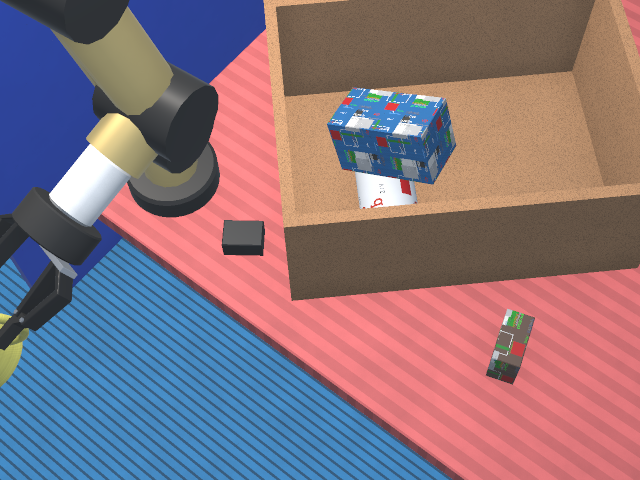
Which would the camera see as farther away: the point at (401,451) or the point at (624,47)?

The point at (401,451)

What's the depth of the box seen at (393,134) in this frame, in centimetres?

Approx. 101.8 cm

Camera distance of the point at (460,133), in centimetres?

Approx. 120.6 cm

For this image, determine the depth of the point at (266,51). In centimetres, please.

Approx. 127.9 cm

Please compute the straight-line distance between the point at (266,51) and the block seen at (243,237). In centimetres, please.

Approx. 29.7 cm

